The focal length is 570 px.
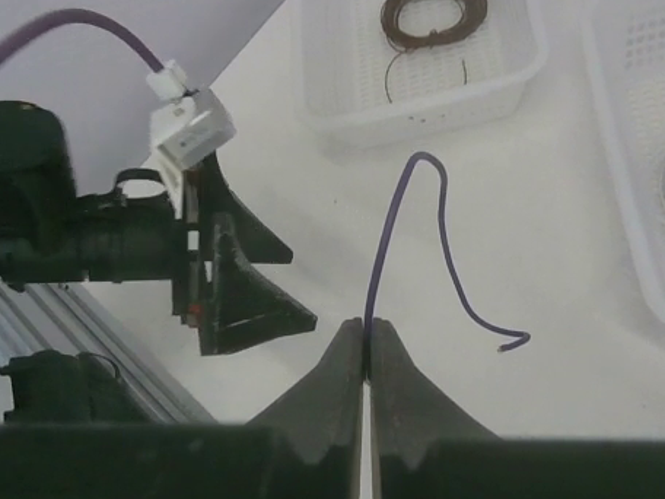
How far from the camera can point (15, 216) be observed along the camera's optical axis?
33.2 cm

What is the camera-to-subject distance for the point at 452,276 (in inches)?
23.00

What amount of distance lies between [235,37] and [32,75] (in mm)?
314

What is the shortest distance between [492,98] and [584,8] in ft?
0.390

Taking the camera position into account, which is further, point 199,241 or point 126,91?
point 126,91

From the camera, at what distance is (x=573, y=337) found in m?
0.518

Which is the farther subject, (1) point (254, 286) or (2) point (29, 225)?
(1) point (254, 286)

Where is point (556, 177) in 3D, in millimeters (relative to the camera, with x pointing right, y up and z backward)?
(239, 78, -586)

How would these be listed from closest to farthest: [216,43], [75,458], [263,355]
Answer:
[75,458]
[263,355]
[216,43]

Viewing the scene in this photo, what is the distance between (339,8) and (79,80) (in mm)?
356

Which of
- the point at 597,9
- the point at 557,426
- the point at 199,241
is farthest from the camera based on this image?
the point at 597,9

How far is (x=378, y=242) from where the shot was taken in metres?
0.631

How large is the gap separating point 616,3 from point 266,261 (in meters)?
0.416

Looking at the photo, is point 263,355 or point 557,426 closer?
point 557,426

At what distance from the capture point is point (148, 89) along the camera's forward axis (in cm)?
84.0

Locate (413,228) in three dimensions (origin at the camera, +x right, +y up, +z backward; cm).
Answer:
(9.1, 2.5, -62.4)

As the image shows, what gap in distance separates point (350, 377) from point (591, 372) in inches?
18.67

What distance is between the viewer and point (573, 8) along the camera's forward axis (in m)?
0.665

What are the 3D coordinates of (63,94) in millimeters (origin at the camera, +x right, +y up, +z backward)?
(-346, 201, -753)

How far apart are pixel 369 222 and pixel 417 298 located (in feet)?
0.363

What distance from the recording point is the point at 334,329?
605 millimetres

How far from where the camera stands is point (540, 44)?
1.747ft

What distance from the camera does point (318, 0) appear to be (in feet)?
2.364
